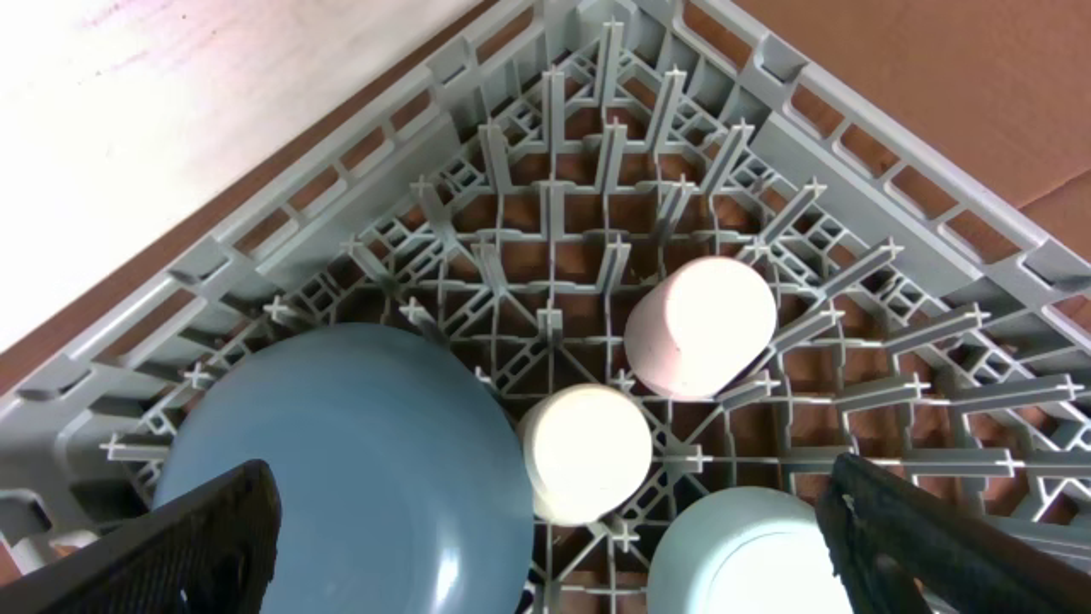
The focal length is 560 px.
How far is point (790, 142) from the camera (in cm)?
36.8
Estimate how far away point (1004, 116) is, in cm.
34.8
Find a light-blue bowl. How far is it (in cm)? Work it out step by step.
Position in the image: (353, 406)
Endpoints: (166, 469), (524, 469)
Size in the image = 524 − 166 = 358 px
Real size ≈ 17.0 cm
Depth = focal length × real size ÷ size in the image = 560 × 17.0 ÷ 358 = 26.6 cm
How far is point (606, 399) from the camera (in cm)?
26.4
